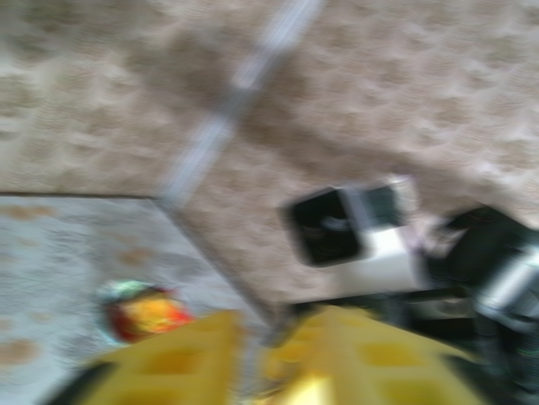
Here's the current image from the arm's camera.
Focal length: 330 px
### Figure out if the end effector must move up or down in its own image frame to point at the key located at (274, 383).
In the gripper's camera frame, the direction toward the key located at (274, 383) is down.

